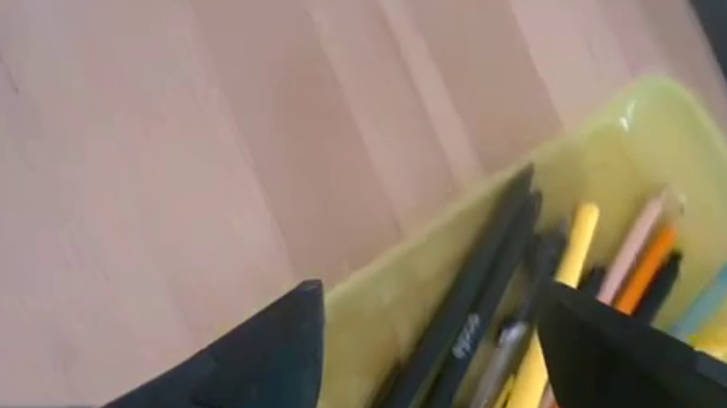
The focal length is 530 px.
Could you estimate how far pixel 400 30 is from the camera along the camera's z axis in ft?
0.753

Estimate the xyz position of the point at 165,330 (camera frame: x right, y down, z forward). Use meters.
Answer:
(-0.073, 0.047, 0.193)

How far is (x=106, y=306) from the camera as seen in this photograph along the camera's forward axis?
0.191m

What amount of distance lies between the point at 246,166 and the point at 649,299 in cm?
18.1

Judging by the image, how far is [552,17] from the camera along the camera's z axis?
0.805ft

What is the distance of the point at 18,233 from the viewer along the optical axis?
7.43 inches

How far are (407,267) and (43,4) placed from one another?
0.173m

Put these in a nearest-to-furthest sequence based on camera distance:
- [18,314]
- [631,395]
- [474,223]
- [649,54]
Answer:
[631,395] < [18,314] < [474,223] < [649,54]

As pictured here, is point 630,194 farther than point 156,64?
Yes

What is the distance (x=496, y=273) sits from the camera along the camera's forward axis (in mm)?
213

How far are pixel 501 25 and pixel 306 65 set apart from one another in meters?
0.091

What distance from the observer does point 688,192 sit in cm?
24.4

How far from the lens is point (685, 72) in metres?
0.255

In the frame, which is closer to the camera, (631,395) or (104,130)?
(631,395)

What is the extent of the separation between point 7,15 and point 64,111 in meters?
0.042

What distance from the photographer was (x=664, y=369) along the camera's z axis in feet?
0.221

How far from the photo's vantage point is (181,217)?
20.1 cm

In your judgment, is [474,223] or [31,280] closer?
[31,280]

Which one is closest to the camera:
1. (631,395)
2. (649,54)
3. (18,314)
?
(631,395)

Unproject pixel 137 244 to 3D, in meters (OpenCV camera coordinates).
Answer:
(-0.084, 0.015, 0.196)

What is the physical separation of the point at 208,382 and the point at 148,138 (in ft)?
0.524

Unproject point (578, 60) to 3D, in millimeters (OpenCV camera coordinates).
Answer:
(100, -66, 245)

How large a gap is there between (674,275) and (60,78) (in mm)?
266
